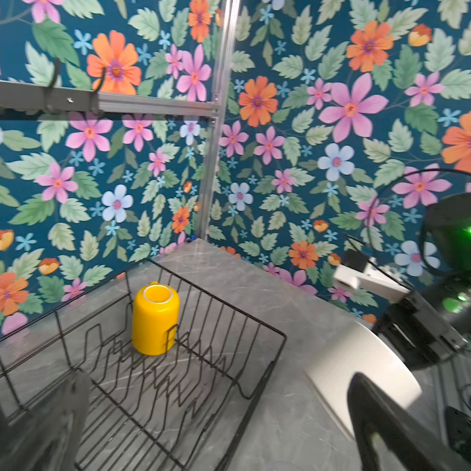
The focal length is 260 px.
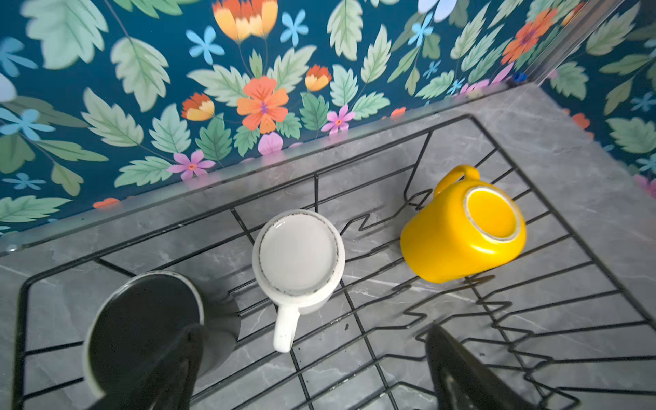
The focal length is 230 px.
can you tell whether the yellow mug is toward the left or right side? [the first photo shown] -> left
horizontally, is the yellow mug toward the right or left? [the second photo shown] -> right
